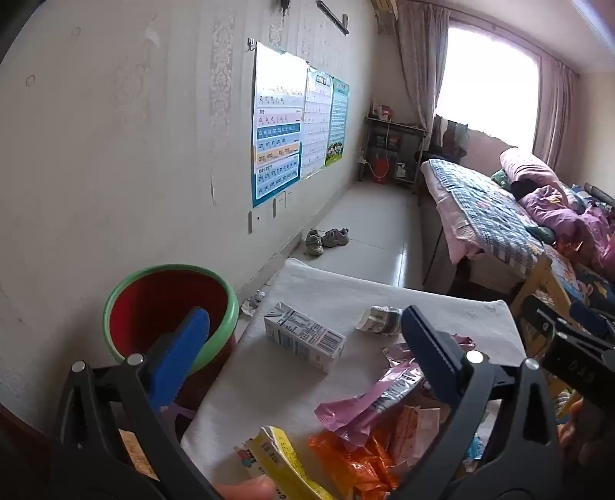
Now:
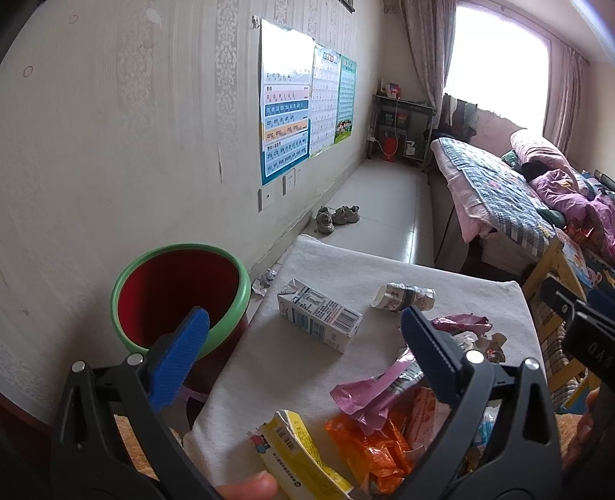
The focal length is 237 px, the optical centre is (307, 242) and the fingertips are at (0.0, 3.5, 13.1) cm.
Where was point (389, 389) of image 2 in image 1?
[371, 407]
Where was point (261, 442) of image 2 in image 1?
[247, 457]
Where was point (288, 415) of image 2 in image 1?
[273, 432]
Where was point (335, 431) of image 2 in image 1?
[319, 447]
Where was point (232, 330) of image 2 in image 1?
[221, 348]
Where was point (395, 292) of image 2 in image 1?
[379, 315]
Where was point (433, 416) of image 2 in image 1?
[416, 433]
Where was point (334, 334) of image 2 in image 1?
[319, 355]
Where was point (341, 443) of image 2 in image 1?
[324, 458]
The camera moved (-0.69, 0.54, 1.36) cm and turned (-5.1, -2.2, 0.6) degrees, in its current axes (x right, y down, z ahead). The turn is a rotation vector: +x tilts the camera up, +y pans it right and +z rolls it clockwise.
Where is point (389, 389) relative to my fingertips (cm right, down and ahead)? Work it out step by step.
Same point in image 1: (371, 407)
Lens distortion: too large to triangulate
Estimated depth ≈ 19.5 cm
Right of the camera ≈ 8.3 cm
Down from the camera ≈ 14.9 cm
Offset = (right, down, depth) - fingertips = (8.3, 14.9, 19.5) - (0.0, 3.5, 13.1) = (8.3, 11.4, 6.4) cm
Between the fingers? no
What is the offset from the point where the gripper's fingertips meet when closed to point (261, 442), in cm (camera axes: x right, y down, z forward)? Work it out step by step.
Same point in image 1: (247, 457)
Lens distortion: too large to triangulate
Estimated depth ≈ 17.0 cm
Right of the camera ≈ -4.6 cm
Down from the camera ≈ 20.2 cm
Offset = (right, down, depth) - fingertips = (-4.6, 20.2, 17.0) - (0.0, 3.5, 13.1) = (-4.6, 16.7, 3.9) cm
Between the fingers? no
